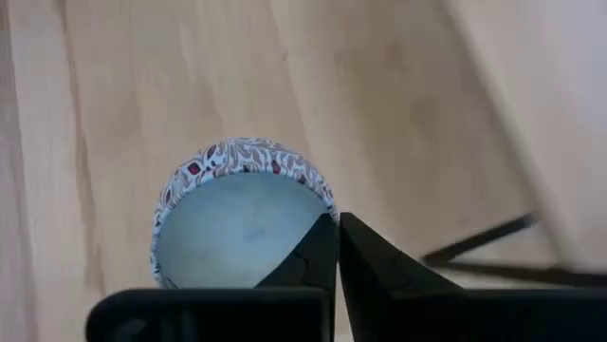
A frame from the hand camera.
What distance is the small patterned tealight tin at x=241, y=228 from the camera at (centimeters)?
about 12 centimeters
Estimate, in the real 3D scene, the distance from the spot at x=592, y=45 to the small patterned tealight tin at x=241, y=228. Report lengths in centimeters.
about 46 centimeters
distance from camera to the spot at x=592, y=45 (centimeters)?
about 35 centimeters
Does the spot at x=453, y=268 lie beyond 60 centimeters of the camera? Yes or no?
no
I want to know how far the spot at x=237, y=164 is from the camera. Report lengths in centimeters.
about 11 centimeters
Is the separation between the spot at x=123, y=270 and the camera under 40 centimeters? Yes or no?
yes
